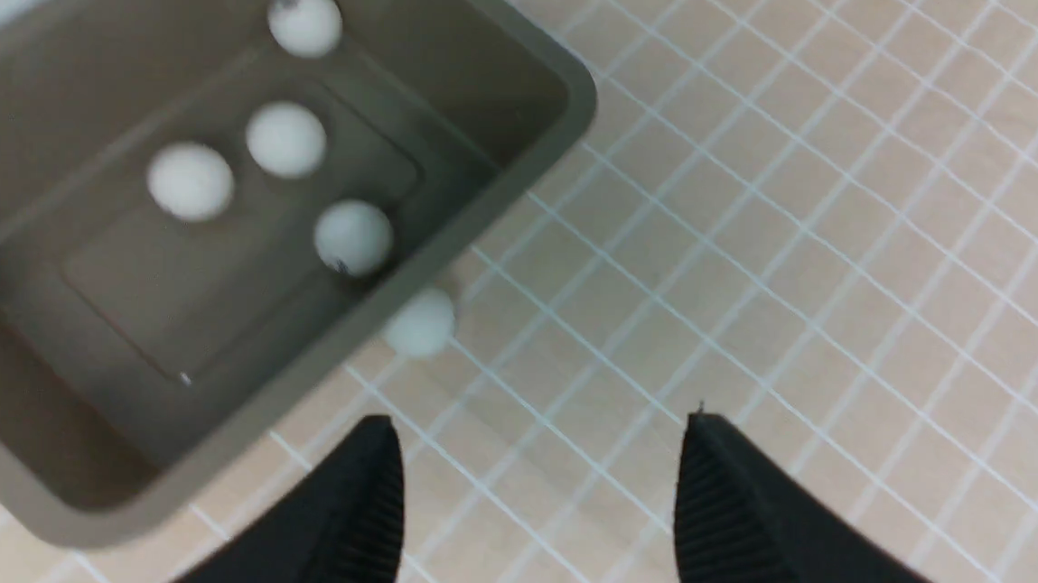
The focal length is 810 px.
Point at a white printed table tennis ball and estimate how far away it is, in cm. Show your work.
Pixel: (190, 173)
Endpoints: (173, 216), (208, 147)
Size in pixels = sqrt((208 - 173)^2 + (216 - 147)^2) = 77 px
Physical size: about 4.0 cm
Distance = focal length * physical size / size in pixels = 810 * 4.0 / 77 = 42.1 cm
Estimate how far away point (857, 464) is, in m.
0.441
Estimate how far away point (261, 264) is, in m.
0.432
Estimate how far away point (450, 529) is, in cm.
40.1
